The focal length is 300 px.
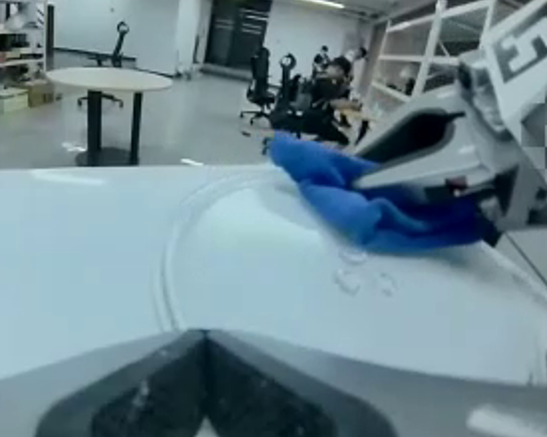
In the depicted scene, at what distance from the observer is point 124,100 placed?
145.78 inches

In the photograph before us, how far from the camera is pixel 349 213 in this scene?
22.5cm

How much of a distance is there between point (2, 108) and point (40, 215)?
13.071 feet

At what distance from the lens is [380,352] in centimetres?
14.9

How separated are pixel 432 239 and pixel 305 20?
20.016 ft

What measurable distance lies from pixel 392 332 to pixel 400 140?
154mm

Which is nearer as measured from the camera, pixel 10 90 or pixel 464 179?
pixel 464 179

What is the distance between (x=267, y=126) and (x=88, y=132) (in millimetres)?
2844

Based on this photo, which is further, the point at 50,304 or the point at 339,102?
the point at 339,102

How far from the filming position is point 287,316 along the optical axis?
14.8cm

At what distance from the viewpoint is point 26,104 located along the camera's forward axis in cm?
275.8

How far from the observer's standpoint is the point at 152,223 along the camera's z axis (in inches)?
6.34

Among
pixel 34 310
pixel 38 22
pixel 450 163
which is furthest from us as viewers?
pixel 38 22

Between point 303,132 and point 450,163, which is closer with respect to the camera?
point 450,163

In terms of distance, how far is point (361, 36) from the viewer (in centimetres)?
520.8

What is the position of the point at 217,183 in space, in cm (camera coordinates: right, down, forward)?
(-4.1, -2.6, 21.8)

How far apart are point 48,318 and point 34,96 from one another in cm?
430.5

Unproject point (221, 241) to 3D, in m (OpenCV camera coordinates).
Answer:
(-0.028, 0.013, 0.166)

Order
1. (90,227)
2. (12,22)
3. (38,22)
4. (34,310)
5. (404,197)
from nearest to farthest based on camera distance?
(34,310)
(90,227)
(404,197)
(12,22)
(38,22)

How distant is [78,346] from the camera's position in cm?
10.4

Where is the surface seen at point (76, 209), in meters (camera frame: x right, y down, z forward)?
(-0.118, -0.003, 0.154)

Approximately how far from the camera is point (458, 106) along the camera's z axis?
208 millimetres

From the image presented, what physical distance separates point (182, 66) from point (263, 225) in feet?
20.057
